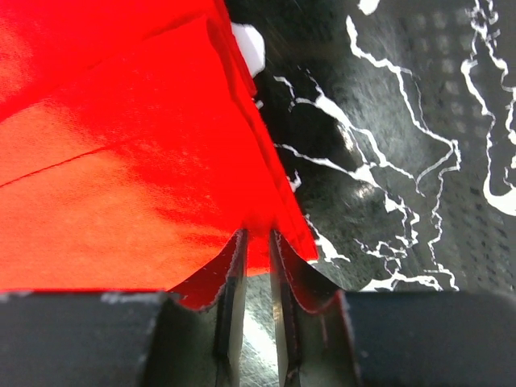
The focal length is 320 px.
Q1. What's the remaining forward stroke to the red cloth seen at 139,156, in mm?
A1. The forward distance from the fingertips along the gripper's pointing direction to the red cloth seen at 139,156 is 18 mm.

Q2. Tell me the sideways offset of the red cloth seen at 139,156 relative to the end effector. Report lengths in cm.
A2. The arm's lateral step to align the jaws with the red cloth seen at 139,156 is 5.0 cm left.

